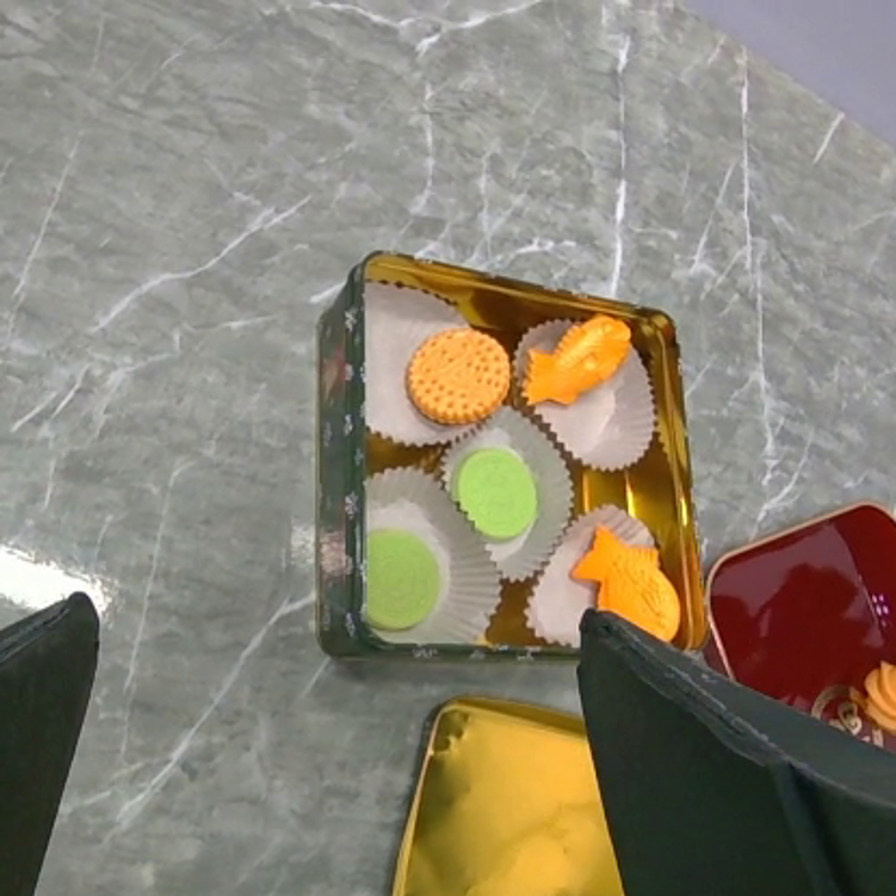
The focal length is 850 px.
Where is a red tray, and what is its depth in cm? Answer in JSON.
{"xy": [819, 603], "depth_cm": 48.1}
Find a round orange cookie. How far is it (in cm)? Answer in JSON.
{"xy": [460, 368], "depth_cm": 39.6}
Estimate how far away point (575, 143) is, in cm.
49.5
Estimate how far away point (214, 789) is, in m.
0.337
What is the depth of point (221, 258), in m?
0.391
